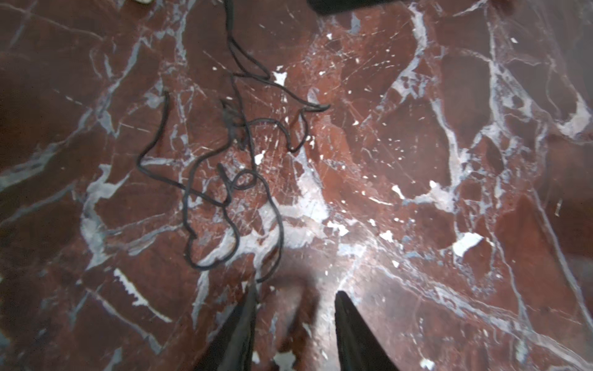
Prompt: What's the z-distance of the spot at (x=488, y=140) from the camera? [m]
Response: 0.164 metres

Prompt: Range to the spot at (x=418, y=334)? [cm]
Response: 11.8 centimetres

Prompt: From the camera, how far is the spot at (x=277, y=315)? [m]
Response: 0.102 metres

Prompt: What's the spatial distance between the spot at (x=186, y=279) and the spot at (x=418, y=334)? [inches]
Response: 5.1 inches

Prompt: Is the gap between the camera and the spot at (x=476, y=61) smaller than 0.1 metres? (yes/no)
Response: No

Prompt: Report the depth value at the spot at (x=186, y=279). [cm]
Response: 9.6 centimetres

